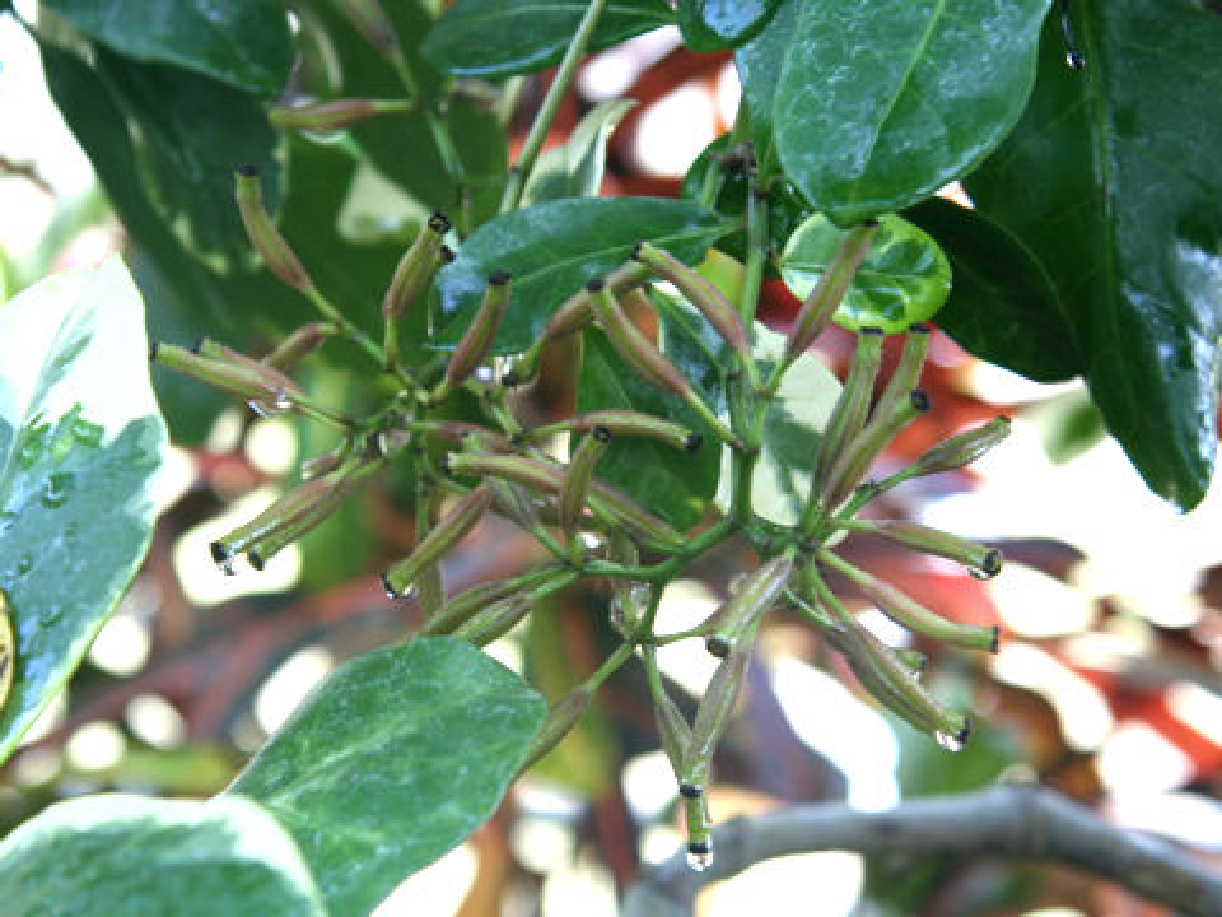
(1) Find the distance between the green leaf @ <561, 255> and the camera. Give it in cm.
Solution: 35.0 centimeters.
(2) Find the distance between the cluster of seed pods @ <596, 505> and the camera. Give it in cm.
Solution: 33.6 centimeters.
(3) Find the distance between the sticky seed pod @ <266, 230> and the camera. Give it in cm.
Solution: 35.5 centimeters.
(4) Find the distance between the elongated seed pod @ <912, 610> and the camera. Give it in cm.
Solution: 33.1 centimeters.
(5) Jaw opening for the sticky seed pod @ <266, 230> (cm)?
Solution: 0.4 centimeters.
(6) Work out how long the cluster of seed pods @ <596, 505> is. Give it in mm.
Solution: 121 millimeters.
